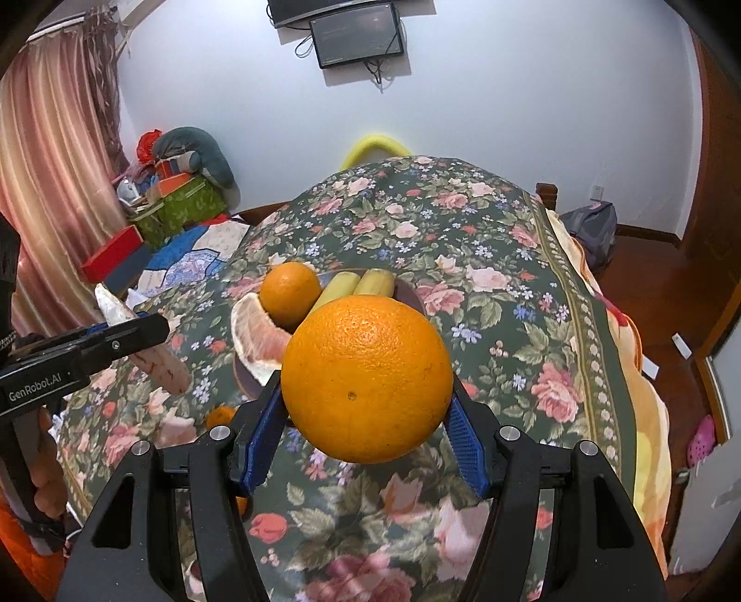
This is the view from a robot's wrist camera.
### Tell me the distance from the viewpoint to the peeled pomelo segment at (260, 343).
9.7 inches

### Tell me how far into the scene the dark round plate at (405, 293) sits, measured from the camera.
11.4 inches

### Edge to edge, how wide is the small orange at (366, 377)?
2.4 inches

